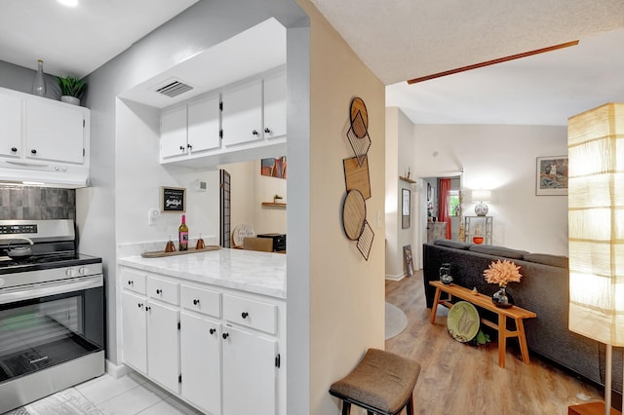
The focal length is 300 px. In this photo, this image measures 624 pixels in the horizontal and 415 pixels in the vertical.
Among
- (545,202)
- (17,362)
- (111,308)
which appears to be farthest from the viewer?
(545,202)

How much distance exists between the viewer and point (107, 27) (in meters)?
2.08

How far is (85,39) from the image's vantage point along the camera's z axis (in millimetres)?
2201

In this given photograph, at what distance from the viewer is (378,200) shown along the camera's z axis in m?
2.02

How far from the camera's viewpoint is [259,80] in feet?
6.40

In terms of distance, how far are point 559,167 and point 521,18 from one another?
5.77 metres

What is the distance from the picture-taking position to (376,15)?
134 cm

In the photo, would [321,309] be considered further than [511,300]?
No

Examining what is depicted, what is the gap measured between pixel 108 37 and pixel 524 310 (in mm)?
4047

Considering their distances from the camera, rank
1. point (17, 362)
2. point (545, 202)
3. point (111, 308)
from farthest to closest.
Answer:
1. point (545, 202)
2. point (111, 308)
3. point (17, 362)

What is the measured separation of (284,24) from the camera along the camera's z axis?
4.42 feet

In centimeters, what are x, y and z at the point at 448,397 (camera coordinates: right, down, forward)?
(98, 137, 215)

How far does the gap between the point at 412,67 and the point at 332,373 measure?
1.78 metres

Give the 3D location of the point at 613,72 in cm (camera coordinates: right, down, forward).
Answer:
(353, -158, 350)

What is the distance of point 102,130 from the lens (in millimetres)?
2568

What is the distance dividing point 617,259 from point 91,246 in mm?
3495

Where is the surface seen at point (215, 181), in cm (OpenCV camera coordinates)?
(-99, -27, 309)

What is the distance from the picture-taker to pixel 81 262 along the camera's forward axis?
7.77ft

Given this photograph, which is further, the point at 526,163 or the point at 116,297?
the point at 526,163

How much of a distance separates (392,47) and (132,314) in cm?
257

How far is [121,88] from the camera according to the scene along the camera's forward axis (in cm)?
237

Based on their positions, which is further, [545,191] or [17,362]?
[545,191]

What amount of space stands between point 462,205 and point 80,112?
6533 mm
